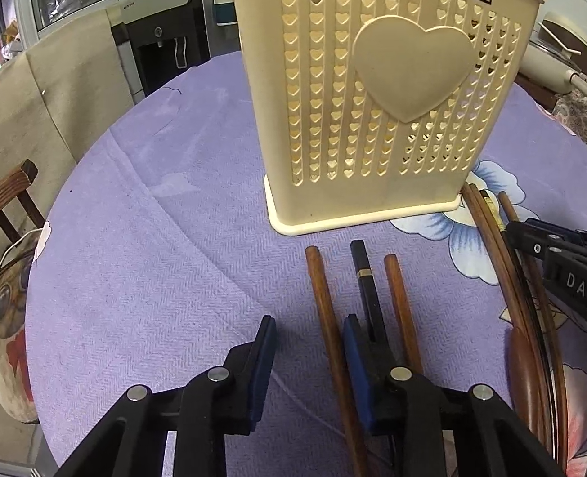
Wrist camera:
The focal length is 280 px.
Depth comparison of the spot at pixel [262, 183] and the spot at pixel [420, 252]: the farther is the spot at pixel [262, 183].
The camera depth at the spot at pixel [106, 85] is 646 millimetres.
Seen from the camera, the spot at pixel [164, 240] lies at a depth of 167 millimetres.
